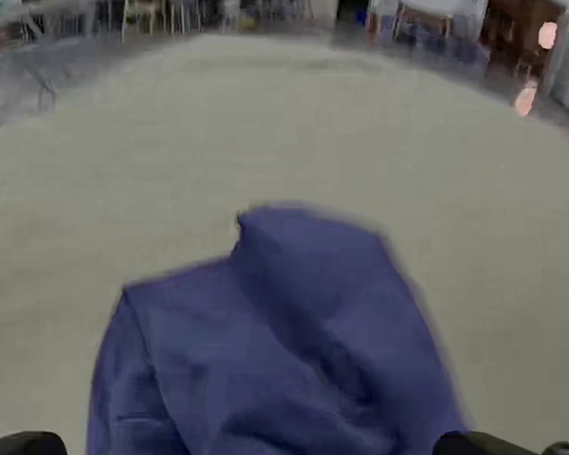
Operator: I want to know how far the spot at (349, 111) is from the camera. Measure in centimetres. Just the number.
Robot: 59.9
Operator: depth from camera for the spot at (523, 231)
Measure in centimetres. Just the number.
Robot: 39.0
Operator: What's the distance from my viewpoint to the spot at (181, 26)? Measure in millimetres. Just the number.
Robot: 4020
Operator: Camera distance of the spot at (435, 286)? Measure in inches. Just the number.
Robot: 11.5
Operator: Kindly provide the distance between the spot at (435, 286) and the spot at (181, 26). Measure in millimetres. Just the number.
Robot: 4993
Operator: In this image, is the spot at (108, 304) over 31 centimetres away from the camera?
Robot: No.
